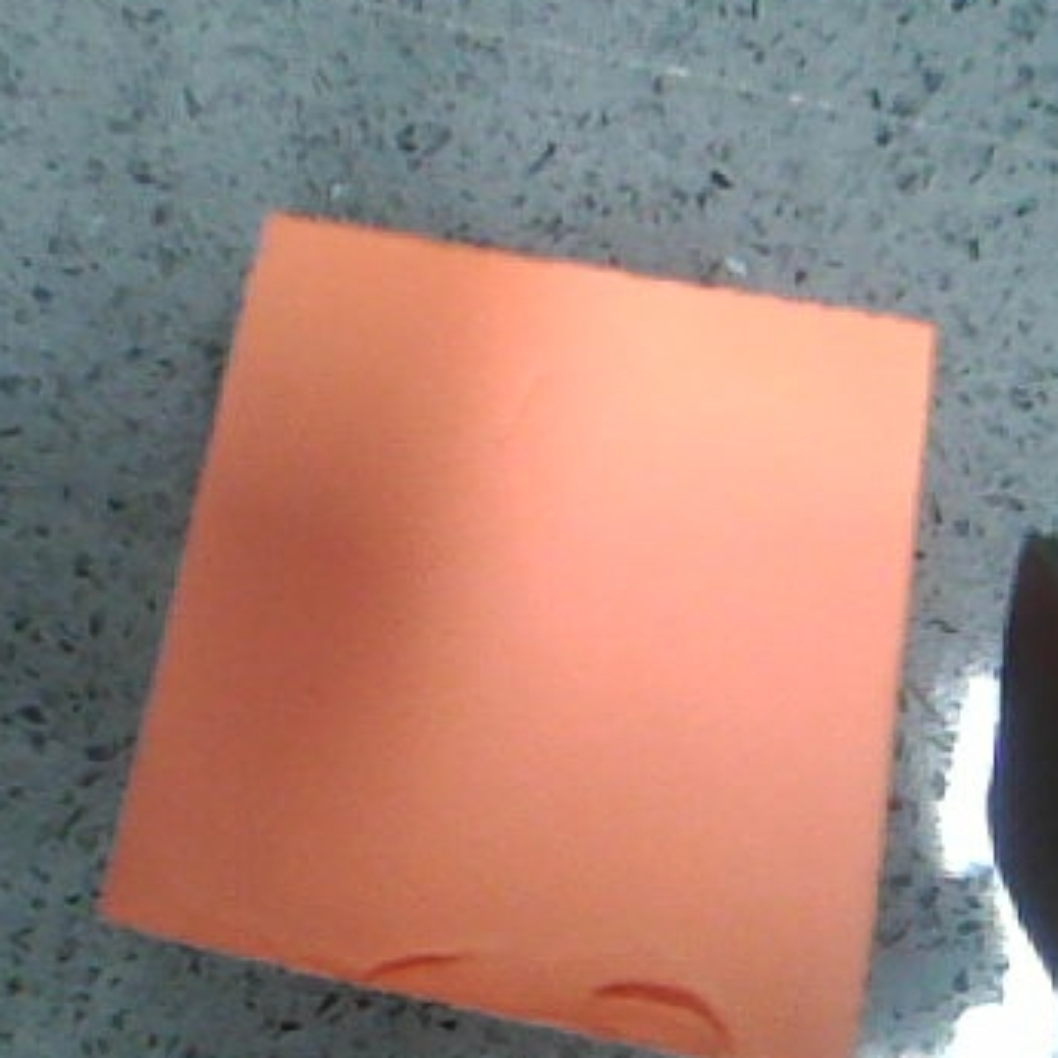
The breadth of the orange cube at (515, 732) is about 5.9 centimeters.
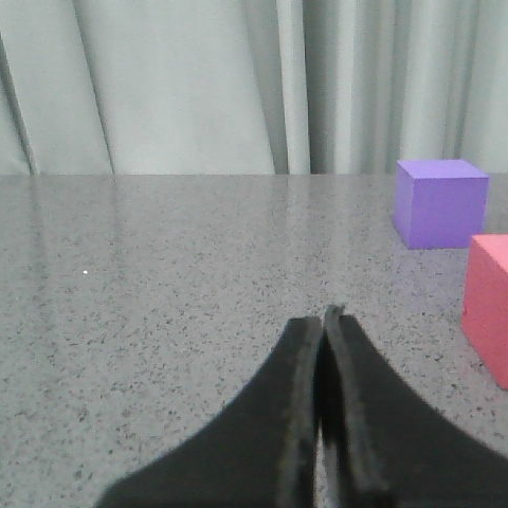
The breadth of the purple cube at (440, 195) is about 7.8 centimeters.
